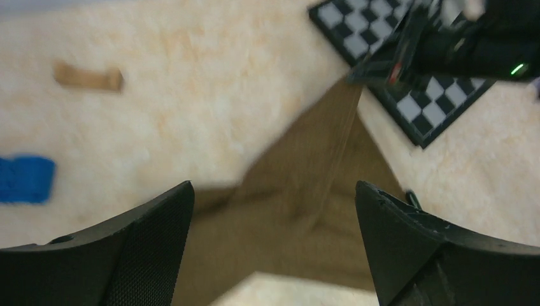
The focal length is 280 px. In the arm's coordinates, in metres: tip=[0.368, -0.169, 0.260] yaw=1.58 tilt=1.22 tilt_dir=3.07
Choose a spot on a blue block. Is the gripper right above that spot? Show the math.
Blue block: at (27, 171)
Spot straight below the gripper: (237, 224)
Offset right in the picture ≈ -0.242 m
Offset up in the picture ≈ 0.050 m
Picture right, in the arm's axes = (cos(yaw), sin(yaw)) = (cos(1.58), sin(1.58)) = (-0.009, 1.000)
Picture up, in the arm's axes = (-sin(yaw), cos(yaw)) = (-1.000, -0.009)
Move = offset right × picture right + offset up × picture up = -0.242 × (-0.009, 1.000) + 0.050 × (-1.000, -0.009) = (-0.048, -0.242) m
New position = tip + move = (0.368, -0.169) + (-0.048, -0.242) = (0.320, -0.411) m
Distance to move = √((-0.048)² + (-0.242)²) = 0.247 m
Lined up (within 0.02 m)? 0.247 ≥ 0.02, so no
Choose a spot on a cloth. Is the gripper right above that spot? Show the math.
Cloth: at (274, 224)
Spot straight below the gripper: (237, 224)
Offset right in the picture ≈ 0.050 m
Offset up in the picture ≈ 0.001 m
Picture right, in the arm's axes = (cos(yaw), sin(yaw)) = (cos(1.58), sin(1.58)) = (-0.009, 1.000)
Picture up, in the arm's axes = (-sin(yaw), cos(yaw)) = (-1.000, -0.009)
Move = offset right × picture right + offset up × picture up = 0.050 × (-0.009, 1.000) + 0.001 × (-1.000, -0.009) = (-0.001, 0.050) m
New position = tip + move = (0.368, -0.169) + (-0.001, 0.050) = (0.367, -0.119) m
Distance to move = √((-0.001)² + 0.050²) = 0.050 m
Lined up (within 0.02 m)? 0.050 ≥ 0.02, so no
